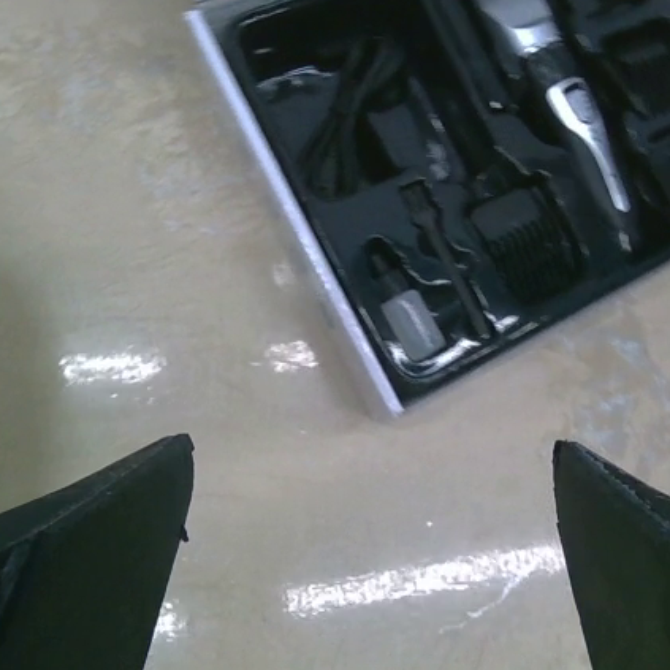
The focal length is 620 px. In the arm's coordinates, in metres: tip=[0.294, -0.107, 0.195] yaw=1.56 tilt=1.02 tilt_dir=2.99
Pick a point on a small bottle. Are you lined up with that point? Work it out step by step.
Small bottle: at (411, 319)
Where the gripper would land, going straight down: (306, 455)
Offset right in the picture ≈ 0.042 m
Offset up in the picture ≈ 0.062 m
Picture right, in the arm's axes = (cos(yaw), sin(yaw)) = (cos(1.56), sin(1.56)) = (0.011, 1.000)
Picture up, in the arm's axes = (-sin(yaw), cos(yaw)) = (-1.000, 0.011)
Move = offset right × picture right + offset up × picture up = 0.042 × (0.011, 1.000) + 0.062 × (-1.000, 0.011) = (-0.062, 0.043) m
New position = tip + move = (0.294, -0.107) + (-0.062, 0.043) = (0.232, -0.064) m
Length of the move = √((-0.062)² + 0.043²) = 0.075 m
Lined up (within 0.02 m)? 0.075 ≥ 0.02, so no
